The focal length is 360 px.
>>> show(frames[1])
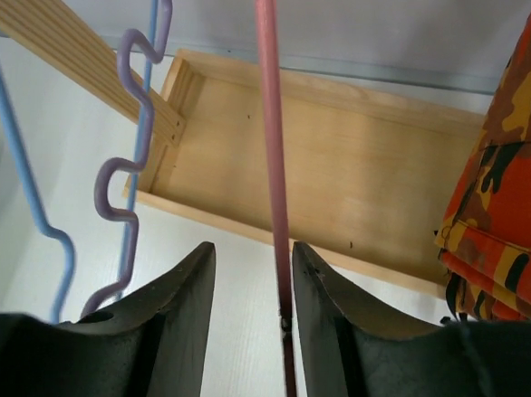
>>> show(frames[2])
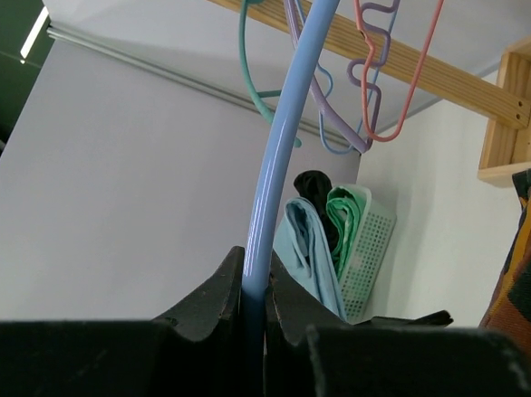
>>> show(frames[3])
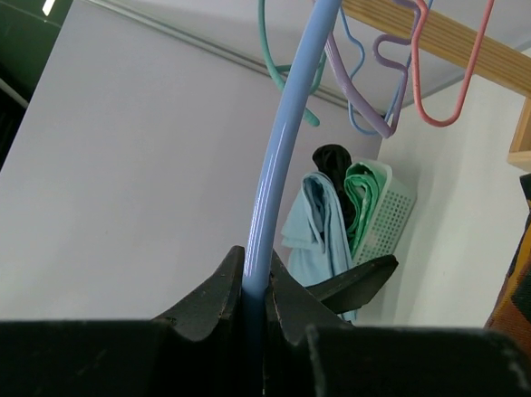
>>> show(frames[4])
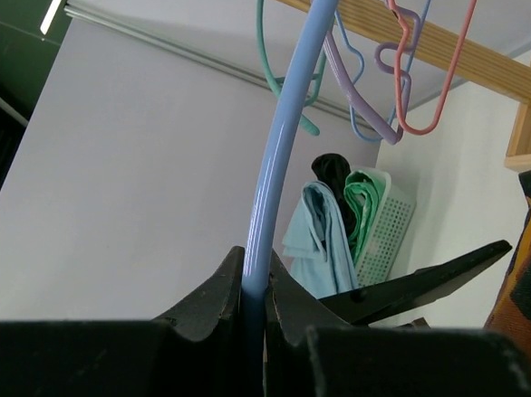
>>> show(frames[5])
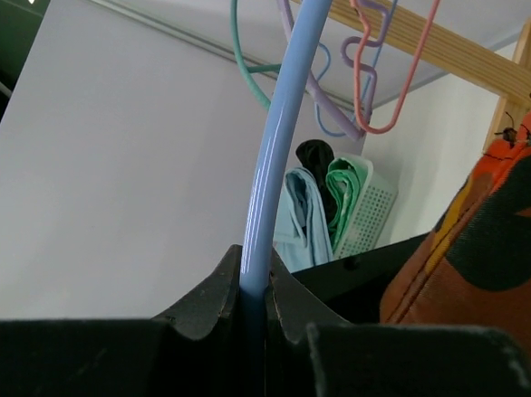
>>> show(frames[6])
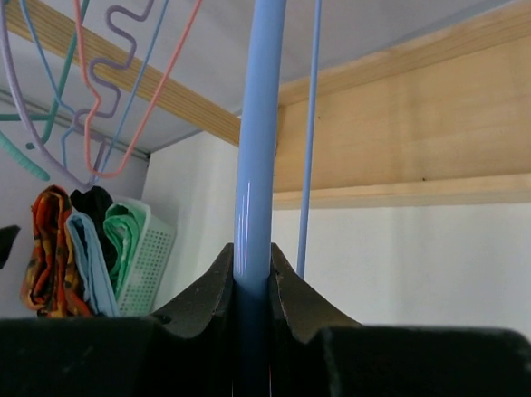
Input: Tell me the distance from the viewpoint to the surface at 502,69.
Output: 46.3 centimetres
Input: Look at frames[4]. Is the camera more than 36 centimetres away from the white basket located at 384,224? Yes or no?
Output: yes
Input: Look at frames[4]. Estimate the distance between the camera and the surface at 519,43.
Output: 66.6 centimetres
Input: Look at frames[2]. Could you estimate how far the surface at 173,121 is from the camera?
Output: 100.6 centimetres
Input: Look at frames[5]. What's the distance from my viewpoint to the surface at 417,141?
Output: 80.7 centimetres
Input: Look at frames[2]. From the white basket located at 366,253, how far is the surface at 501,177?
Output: 32.5 centimetres
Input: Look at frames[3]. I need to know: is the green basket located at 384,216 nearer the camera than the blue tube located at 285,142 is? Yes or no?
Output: no
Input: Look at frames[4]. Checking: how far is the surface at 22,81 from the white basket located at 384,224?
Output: 264.1 centimetres
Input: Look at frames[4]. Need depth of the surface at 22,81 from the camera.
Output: 237.4 centimetres
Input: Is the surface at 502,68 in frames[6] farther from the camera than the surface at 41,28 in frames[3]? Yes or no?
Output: no
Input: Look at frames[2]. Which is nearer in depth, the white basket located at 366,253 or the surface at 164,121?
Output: the white basket located at 366,253
